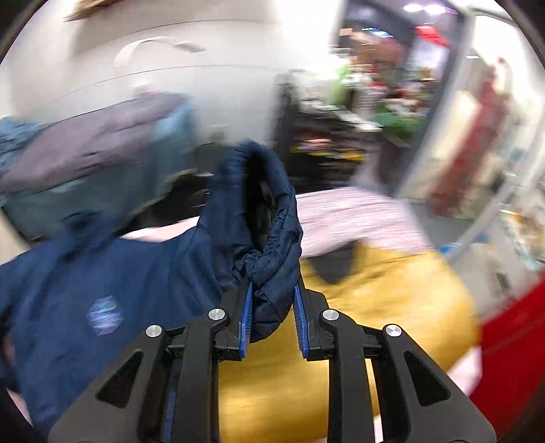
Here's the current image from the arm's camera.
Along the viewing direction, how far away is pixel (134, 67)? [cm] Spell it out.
Eighty-four centimetres

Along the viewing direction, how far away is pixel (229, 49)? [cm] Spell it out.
Eighty-eight centimetres

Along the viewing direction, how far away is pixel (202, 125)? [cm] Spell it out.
One hundred twenty-six centimetres

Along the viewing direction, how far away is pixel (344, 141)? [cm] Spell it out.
Seventy-seven centimetres

